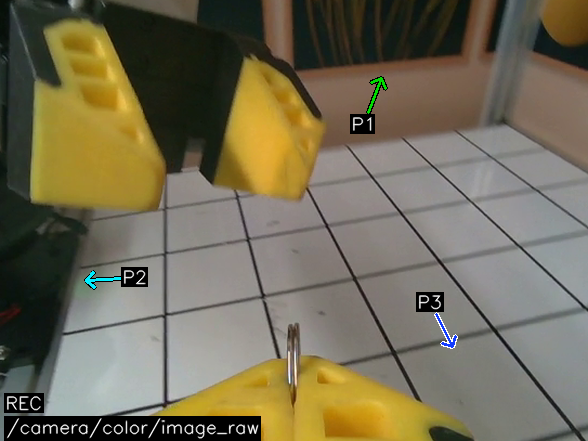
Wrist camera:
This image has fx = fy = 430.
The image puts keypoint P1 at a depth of 0.749 m.
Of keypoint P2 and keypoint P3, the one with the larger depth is keypoint P2.
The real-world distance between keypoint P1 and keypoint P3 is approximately 0.511 m.
